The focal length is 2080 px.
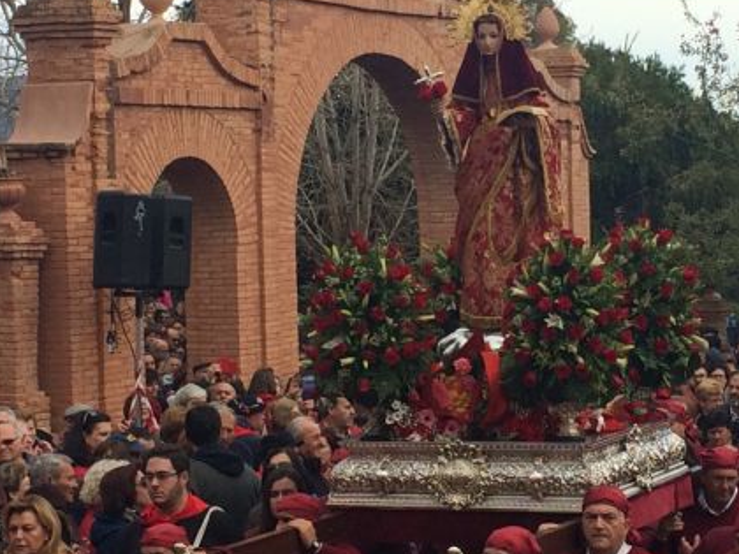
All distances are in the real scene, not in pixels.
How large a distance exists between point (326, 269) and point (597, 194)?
2965 cm

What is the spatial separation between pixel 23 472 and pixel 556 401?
2524 millimetres

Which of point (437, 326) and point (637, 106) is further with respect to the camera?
point (637, 106)

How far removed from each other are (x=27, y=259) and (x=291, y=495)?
863 centimetres

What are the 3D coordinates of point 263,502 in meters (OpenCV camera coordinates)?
(-0.49, 1.04, 9.63)

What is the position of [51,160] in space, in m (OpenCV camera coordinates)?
(-2.67, -0.98, 17.51)

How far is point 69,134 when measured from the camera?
57.6ft

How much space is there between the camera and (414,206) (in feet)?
109

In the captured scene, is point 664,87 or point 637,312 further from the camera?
point 664,87

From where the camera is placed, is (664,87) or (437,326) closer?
(437,326)

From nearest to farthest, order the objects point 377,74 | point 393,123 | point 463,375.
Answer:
point 463,375 < point 377,74 < point 393,123

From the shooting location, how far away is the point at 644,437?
10054mm

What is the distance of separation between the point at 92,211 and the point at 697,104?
1965 cm

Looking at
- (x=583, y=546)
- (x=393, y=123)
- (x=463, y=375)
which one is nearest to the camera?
(x=583, y=546)

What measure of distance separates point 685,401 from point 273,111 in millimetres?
7620

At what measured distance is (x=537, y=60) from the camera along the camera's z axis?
25.5 m

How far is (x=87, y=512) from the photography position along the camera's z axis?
999 centimetres

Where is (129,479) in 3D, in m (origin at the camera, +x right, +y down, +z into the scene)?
(-1.07, 0.90, 9.26)

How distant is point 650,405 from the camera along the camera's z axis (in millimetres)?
10683

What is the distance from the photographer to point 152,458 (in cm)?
858

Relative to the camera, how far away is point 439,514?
9.40m

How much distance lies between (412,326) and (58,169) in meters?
8.01

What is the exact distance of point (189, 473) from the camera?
950 centimetres
